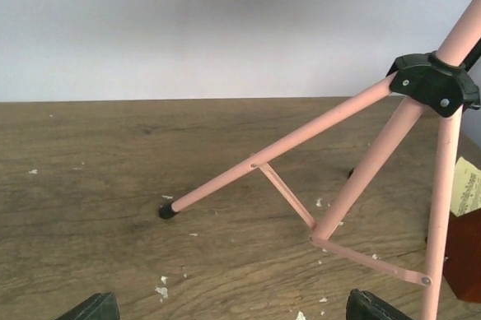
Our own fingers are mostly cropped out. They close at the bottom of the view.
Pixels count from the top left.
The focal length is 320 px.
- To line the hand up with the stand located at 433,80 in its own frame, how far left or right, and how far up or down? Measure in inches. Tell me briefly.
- You'd move 5.9 in to the right and 1.9 in up.
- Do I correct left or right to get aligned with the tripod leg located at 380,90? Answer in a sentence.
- To line up with the tripod leg located at 380,90, the gripper must shift right.
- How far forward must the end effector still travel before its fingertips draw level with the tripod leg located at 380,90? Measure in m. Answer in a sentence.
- The forward distance from the fingertips along the approach axis to the tripod leg located at 380,90 is 0.192 m.
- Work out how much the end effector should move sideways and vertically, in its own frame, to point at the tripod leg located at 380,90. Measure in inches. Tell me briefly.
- Shift 4.6 in to the right and 1.6 in up.
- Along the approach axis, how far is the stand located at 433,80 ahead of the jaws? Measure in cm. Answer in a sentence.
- In the gripper's forward direction, the gap from the tips to the stand located at 433,80 measures 17.7 cm.
